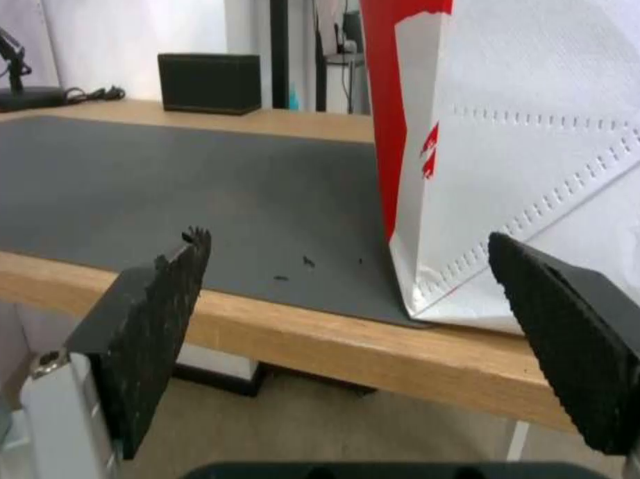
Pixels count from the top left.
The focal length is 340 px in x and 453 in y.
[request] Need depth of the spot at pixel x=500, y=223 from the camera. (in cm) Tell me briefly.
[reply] I'd estimate 19.4 cm.
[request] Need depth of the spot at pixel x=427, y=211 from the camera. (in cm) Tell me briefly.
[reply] I'd estimate 20.6 cm.
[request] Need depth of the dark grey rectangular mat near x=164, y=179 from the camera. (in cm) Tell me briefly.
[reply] I'd estimate 42.4 cm.
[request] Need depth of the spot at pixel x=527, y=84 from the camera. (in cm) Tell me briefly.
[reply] I'd estimate 17.2 cm.
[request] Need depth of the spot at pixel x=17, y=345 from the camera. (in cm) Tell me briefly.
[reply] I'd estimate 119.9 cm.
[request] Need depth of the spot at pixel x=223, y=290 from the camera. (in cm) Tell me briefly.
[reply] I'd estimate 25.1 cm.
